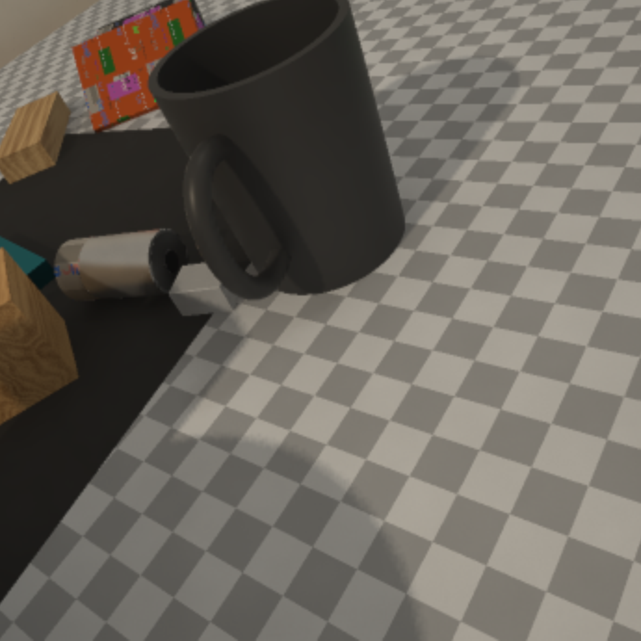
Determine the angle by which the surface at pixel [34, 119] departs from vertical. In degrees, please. 90°
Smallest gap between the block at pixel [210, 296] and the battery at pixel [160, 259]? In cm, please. 0.7 centimetres
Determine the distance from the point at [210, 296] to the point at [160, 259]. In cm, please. 3.7 centimetres
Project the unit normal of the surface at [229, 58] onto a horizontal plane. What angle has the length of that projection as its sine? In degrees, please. 88°
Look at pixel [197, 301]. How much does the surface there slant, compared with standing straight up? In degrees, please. 0°
